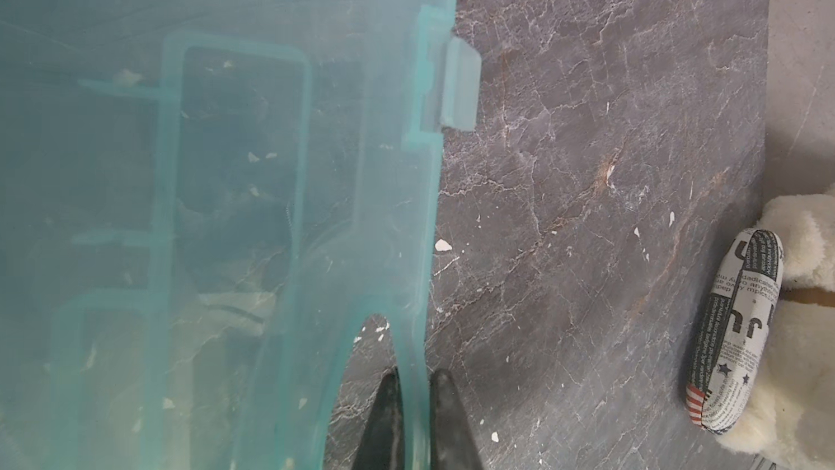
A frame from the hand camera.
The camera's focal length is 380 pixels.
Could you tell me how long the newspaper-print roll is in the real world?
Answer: 15.4 cm
